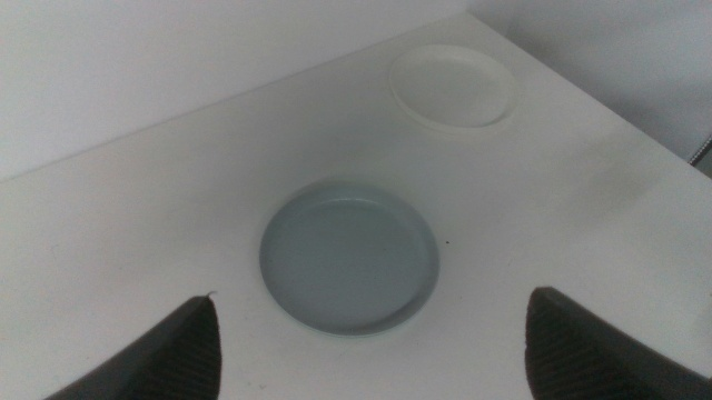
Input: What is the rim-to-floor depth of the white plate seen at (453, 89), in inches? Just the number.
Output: 0.5
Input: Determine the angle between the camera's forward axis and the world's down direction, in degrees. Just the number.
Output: 39
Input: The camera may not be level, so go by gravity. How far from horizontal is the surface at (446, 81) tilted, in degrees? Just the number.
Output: 2
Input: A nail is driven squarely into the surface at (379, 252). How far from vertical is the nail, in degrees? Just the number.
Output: 2
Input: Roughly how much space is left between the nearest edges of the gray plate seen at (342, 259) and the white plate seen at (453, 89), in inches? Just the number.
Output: 5.4
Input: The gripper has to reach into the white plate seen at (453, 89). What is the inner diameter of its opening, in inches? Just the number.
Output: 6.5
